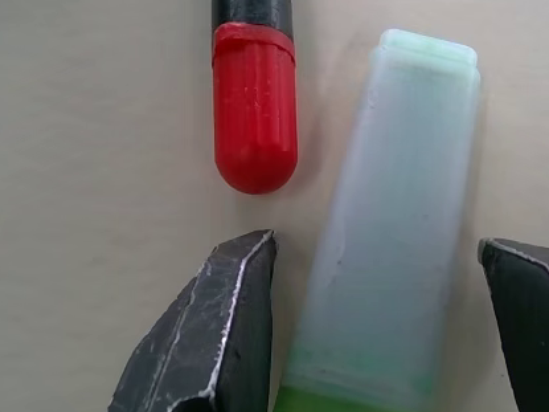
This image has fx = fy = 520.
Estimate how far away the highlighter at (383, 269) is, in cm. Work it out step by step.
Actual span: about 2.7 cm
Opposite edges: (318, 252), (450, 288)
Span in pixels = sqrt((450 - 318)^2 + (288 - 252)^2) = 137 px
Distance = focal length * actual span / span in pixels = 520 * 2.7 / 137 = 10.2 cm
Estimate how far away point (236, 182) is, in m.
0.11
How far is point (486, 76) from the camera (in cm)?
13.2
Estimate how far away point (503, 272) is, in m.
0.09
